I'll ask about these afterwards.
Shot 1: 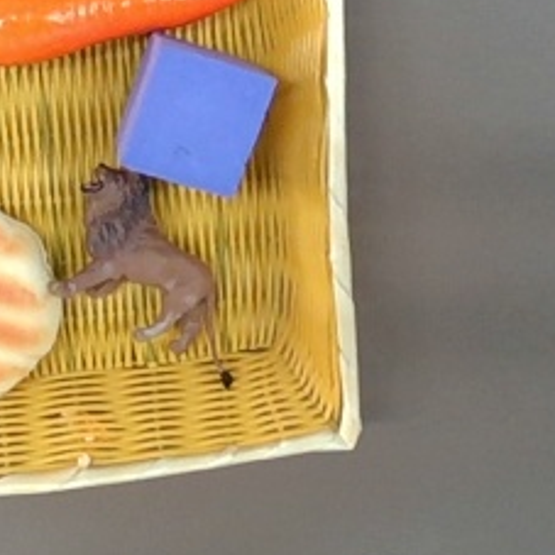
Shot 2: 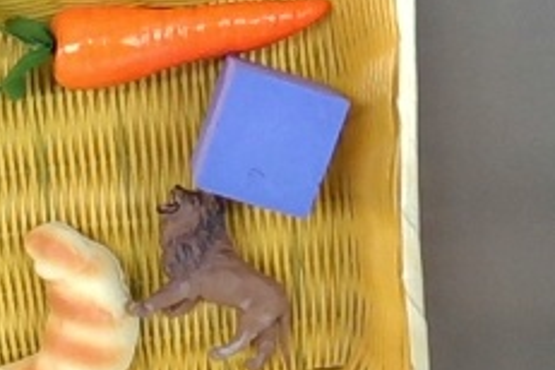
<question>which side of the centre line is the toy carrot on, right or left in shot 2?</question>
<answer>left</answer>
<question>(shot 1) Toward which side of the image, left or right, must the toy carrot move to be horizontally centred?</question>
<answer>right</answer>
